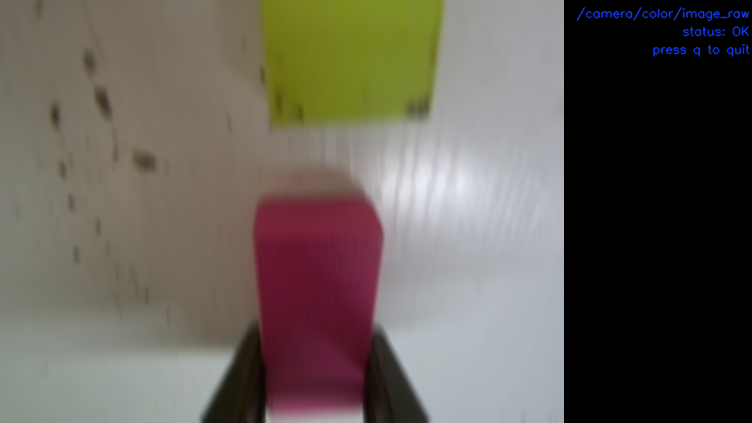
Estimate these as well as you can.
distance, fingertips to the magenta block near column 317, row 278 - 0.040 m
